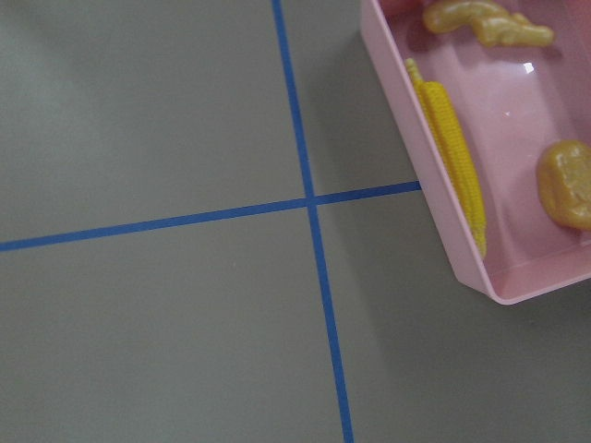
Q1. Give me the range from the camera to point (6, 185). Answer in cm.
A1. It's about 47.9 centimetres away.

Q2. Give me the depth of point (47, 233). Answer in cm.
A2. Roughly 47.1 centimetres from the viewpoint.

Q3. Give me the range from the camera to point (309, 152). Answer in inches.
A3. Roughly 18.4 inches.

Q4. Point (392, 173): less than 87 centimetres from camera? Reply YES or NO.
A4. YES

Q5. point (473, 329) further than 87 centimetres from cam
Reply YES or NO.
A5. NO

